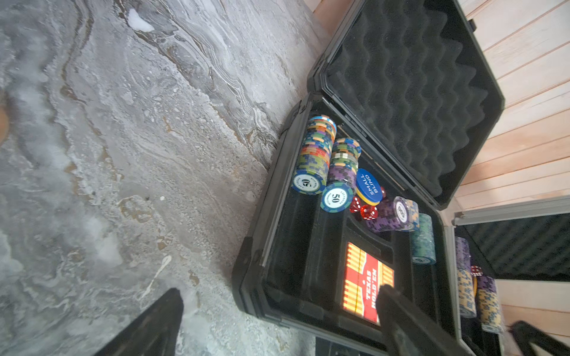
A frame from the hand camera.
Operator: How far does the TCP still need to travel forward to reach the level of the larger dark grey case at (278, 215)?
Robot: 63mm.
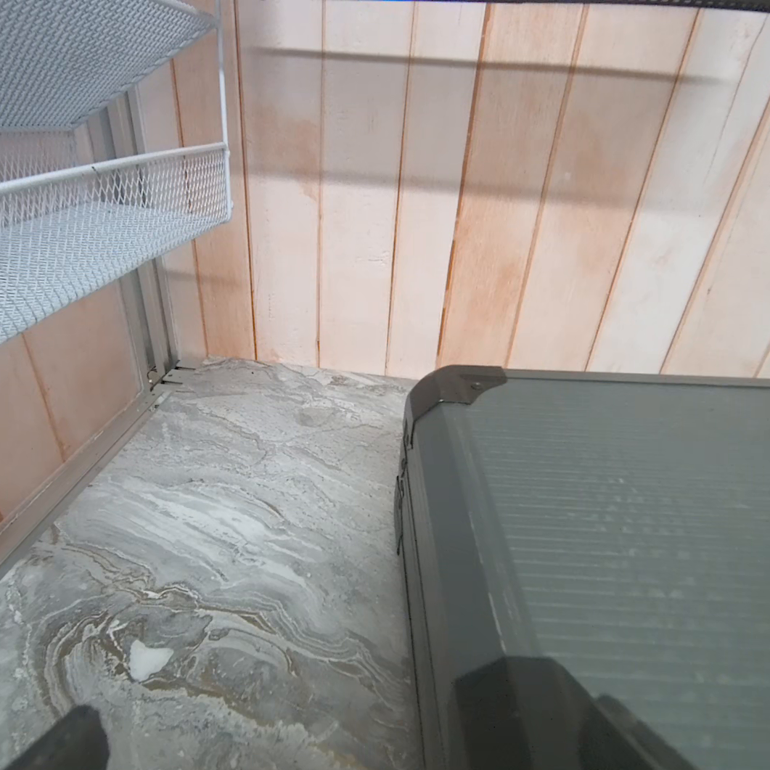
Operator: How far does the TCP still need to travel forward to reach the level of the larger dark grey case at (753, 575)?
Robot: 54mm.
